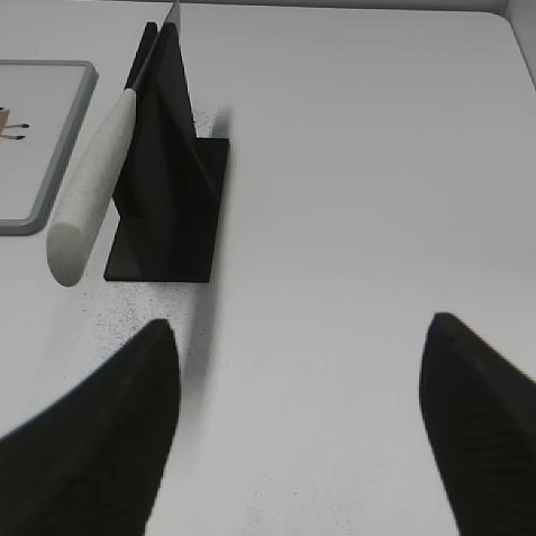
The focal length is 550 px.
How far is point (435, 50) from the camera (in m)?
0.59
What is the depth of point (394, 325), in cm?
39.0
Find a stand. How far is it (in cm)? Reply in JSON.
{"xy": [172, 176], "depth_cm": 40.6}
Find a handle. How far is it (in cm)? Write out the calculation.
Position in the image: (88, 199)
Edge pixels: (71, 177), (113, 193)
Size in the image = sqrt((113 - 71)^2 + (193 - 177)^2) = 45 px
Actual size ≈ 2.2 cm
Depth = focal length * actual size / size in the image = 550 * 2.2 / 45 = 26.9 cm
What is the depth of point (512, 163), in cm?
49.0
